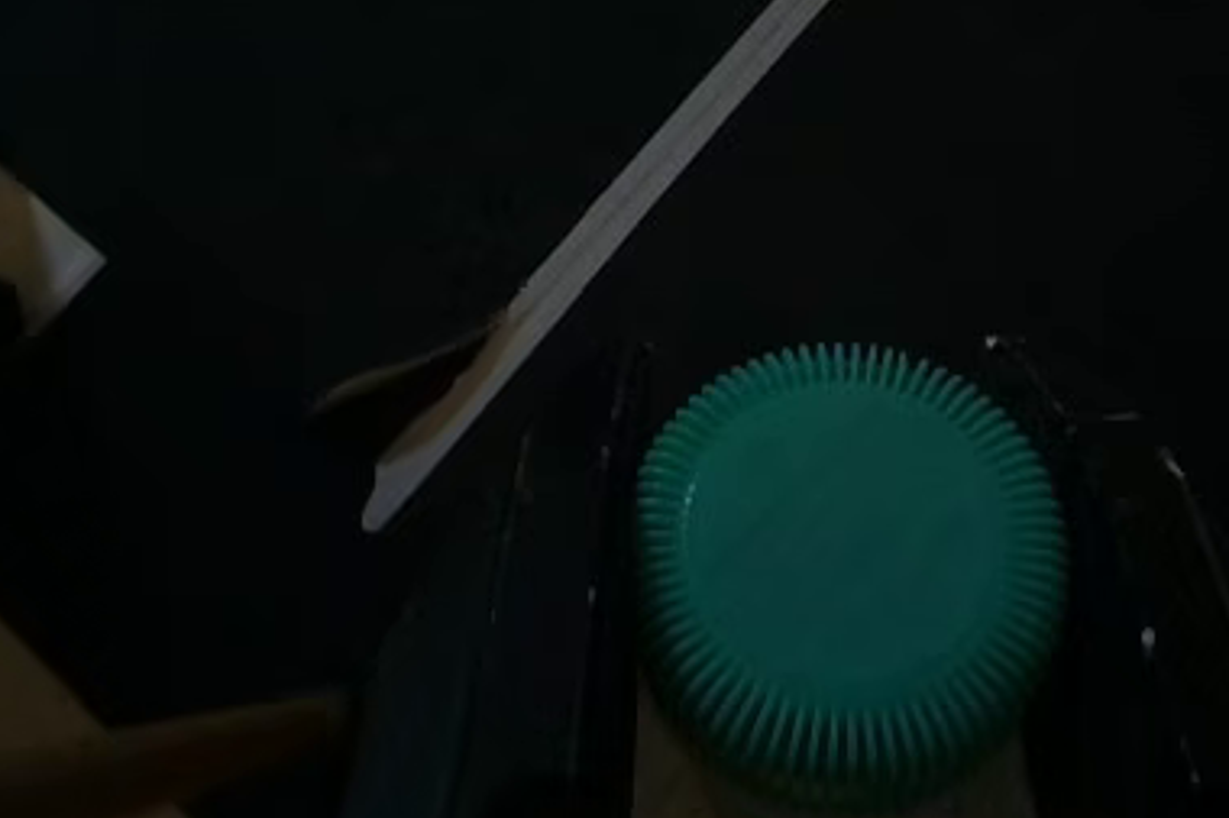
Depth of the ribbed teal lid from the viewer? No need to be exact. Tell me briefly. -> The ribbed teal lid appears at a camera distance of 0.08 m.
